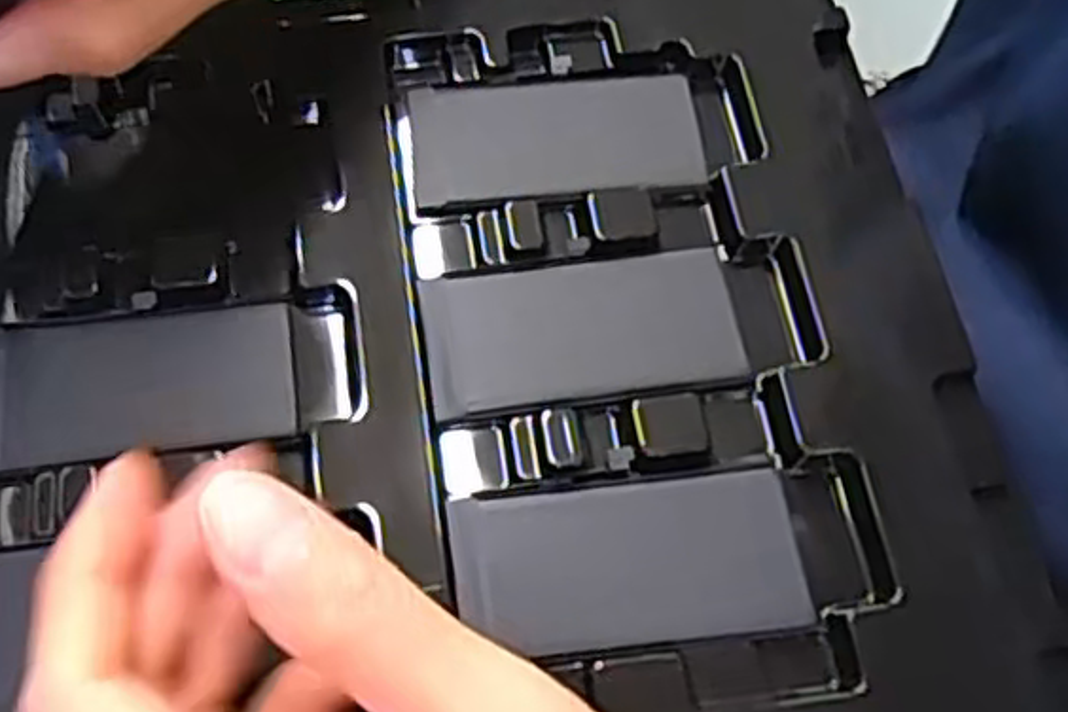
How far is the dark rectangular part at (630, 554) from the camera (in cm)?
25.6
